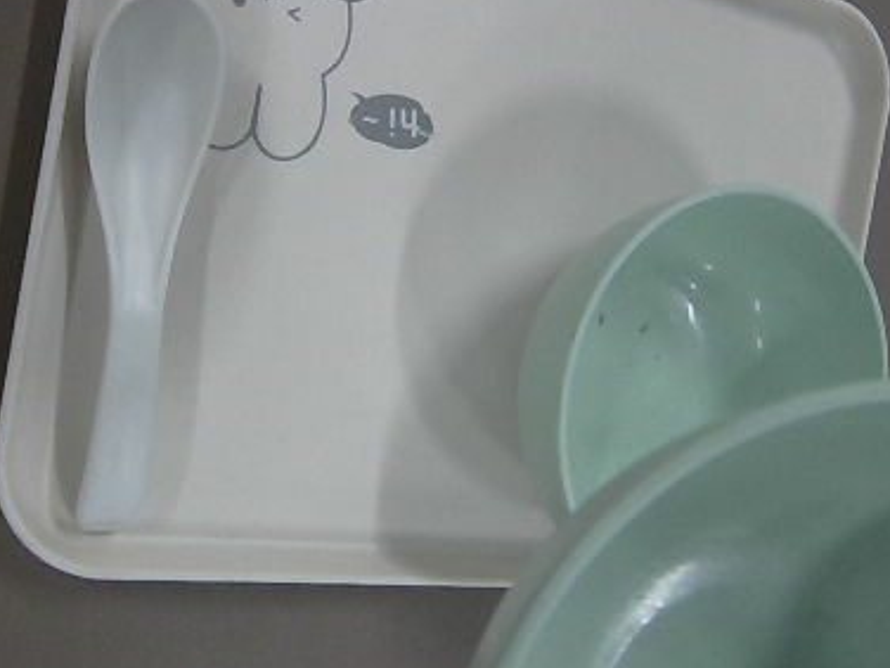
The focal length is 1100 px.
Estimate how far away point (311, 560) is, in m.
0.34
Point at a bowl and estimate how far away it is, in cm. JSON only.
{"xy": [723, 302], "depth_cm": 38.2}
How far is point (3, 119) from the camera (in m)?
0.29
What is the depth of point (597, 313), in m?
0.37
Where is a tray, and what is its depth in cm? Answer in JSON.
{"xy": [486, 65], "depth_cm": 35.3}
